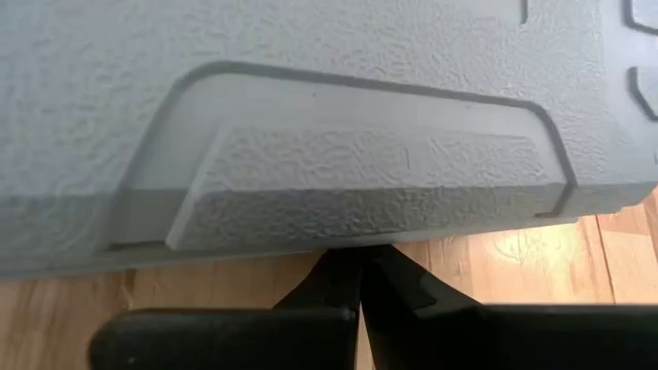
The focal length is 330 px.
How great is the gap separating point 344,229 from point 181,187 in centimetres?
3.8

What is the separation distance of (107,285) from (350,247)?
2.85 inches

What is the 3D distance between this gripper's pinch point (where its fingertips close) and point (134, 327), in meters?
0.081

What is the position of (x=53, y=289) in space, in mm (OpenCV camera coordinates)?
(-76, 28, 90)

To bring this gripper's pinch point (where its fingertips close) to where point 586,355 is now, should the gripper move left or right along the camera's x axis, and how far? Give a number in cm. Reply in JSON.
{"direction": "right", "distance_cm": 1.8}

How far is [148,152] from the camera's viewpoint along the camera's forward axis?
0.065 meters

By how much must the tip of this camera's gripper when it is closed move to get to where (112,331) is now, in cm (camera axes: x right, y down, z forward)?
(-3.3, -0.4, -7.5)

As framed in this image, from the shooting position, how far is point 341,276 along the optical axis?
2.77 inches

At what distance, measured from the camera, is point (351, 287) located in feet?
0.217

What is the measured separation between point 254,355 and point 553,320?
0.032 metres

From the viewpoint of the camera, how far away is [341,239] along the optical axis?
8.3 centimetres

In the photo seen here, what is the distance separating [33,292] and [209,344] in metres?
0.086

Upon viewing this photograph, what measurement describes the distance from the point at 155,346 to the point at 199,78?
0.054m

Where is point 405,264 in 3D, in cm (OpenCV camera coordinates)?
(1.7, 1.8, 7.7)

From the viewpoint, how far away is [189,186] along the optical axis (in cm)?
6.7

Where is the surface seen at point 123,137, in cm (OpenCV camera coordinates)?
(-4.0, -1.0, 6.4)

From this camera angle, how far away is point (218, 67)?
71 mm

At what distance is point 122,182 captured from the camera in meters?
0.063

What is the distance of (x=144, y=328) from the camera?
0.034 metres

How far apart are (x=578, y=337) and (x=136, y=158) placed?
0.243ft

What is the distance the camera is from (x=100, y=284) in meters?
0.096
